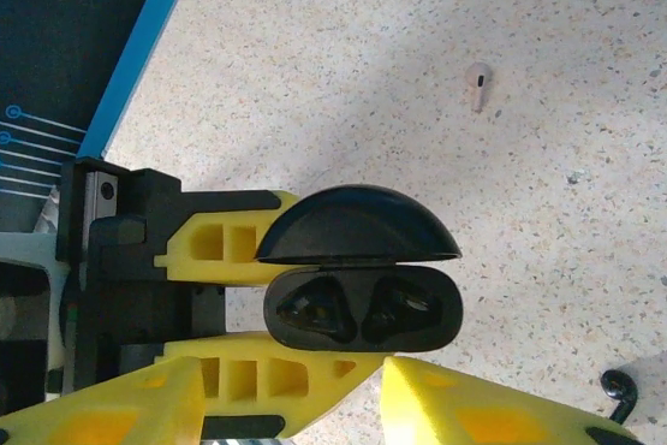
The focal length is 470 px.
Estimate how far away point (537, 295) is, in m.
0.289
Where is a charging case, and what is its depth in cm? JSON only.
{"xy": [365, 314], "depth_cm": 11.3}
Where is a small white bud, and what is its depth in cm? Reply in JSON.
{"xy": [477, 88], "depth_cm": 32.0}
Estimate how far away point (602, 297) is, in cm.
26.9
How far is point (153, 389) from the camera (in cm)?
7.6
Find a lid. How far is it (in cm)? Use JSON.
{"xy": [357, 221], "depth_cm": 10.2}
